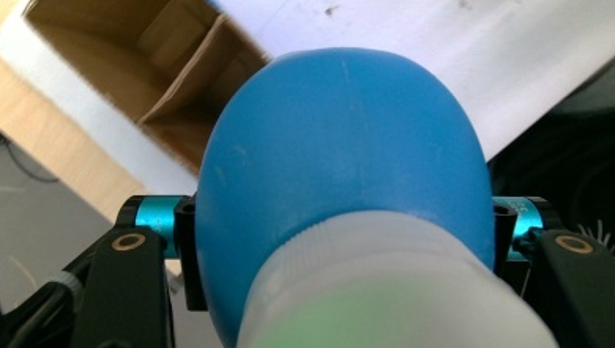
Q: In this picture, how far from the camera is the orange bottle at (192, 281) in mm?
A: No orange bottle in view, so I can't say.
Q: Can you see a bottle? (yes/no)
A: yes
